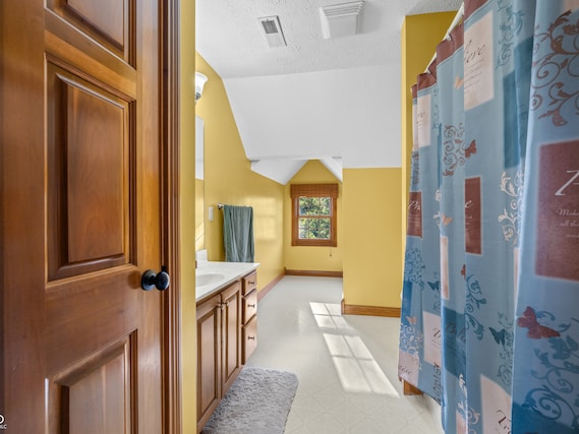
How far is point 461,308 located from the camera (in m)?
1.03

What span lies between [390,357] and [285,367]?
874 millimetres

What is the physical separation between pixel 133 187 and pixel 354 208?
2.75 m

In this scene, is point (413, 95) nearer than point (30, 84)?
No

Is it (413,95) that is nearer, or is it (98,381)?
(98,381)

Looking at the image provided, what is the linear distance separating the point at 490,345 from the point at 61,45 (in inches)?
55.1

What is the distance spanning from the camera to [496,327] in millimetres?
817

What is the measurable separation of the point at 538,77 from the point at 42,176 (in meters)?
1.09

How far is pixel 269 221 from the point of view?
4461 millimetres

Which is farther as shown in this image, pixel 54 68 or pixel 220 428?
pixel 220 428

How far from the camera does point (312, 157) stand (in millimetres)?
3446

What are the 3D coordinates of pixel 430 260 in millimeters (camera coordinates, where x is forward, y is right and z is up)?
(1375, 736, -226)

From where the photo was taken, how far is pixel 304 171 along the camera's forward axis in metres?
5.30

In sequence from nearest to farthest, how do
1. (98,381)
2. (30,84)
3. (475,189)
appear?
(30,84), (98,381), (475,189)

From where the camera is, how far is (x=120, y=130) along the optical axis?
0.79 m

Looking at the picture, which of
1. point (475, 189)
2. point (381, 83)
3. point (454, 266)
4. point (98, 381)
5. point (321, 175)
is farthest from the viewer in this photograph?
point (321, 175)

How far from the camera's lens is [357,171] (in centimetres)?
325

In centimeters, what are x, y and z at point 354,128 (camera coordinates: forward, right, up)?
(304, 74, 100)

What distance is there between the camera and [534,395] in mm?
558

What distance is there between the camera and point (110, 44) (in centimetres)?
76

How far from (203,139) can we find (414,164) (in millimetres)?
1720

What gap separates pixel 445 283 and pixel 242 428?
51.5 inches

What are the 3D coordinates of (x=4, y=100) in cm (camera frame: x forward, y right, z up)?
(52, -52, 22)
